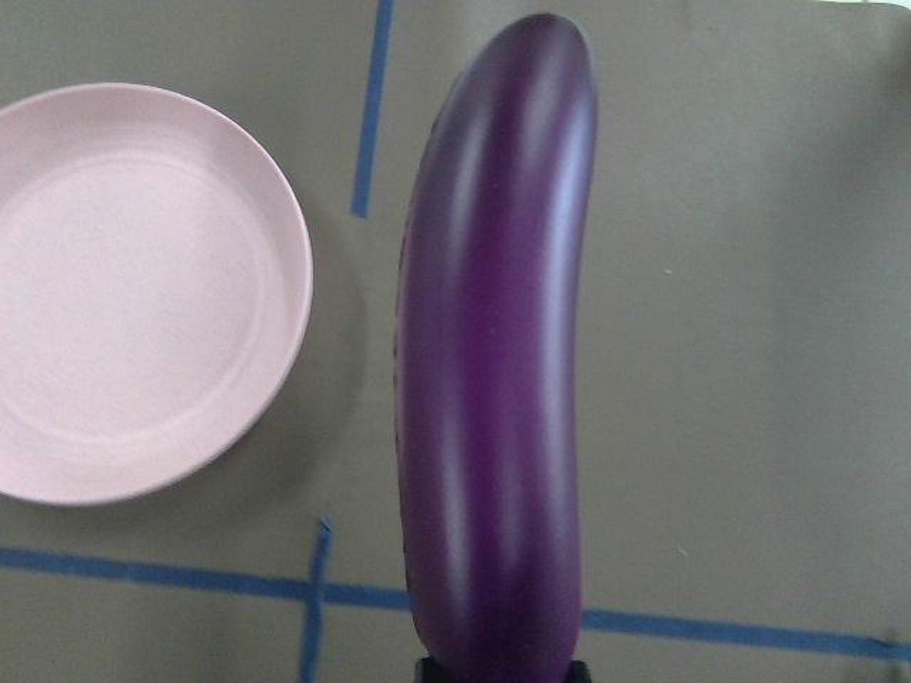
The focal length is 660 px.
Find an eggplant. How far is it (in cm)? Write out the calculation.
Location: (491, 248)
Edge pixels: (396, 345), (572, 350)
Apparent size = √((572 − 396)² + (350 − 345)²) = 176 px
Physical size ≈ 3.0 cm
Depth = focal length × physical size ÷ apparent size = 660 × 3.0 ÷ 176 = 11.2 cm
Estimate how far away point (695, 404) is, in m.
0.381
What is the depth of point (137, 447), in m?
0.345
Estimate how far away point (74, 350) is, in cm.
35.8
